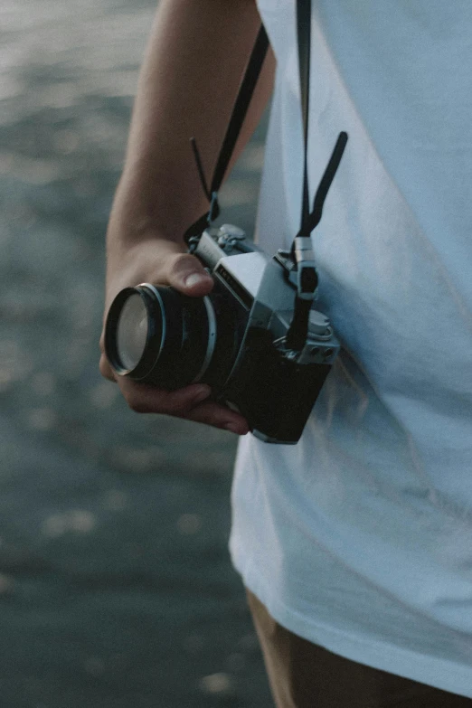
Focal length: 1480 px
- With the gripper opened to 100mm, will the camera lens @ (160, 335) fit between the fingers? True or false?
- True.
- What is the true 3D distance from the lens front element @ (132, 332) to the camera strap @ (229, 136)?
- 138mm.
- Sanity check: how long is the lens front element @ (132, 332) really?
- 48mm.
- What's the range from the camera to the camera lens @ (160, 335)?
- 905mm.
